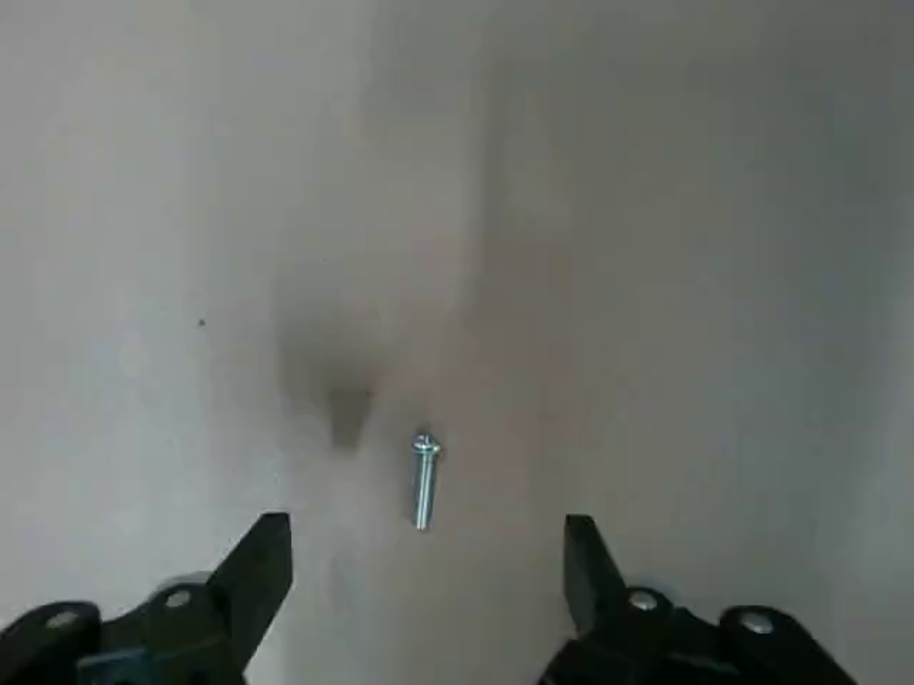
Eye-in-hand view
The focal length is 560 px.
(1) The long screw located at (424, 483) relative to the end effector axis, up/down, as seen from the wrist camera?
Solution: Up by 3mm
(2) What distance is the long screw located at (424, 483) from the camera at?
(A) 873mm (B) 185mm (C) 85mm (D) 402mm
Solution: B
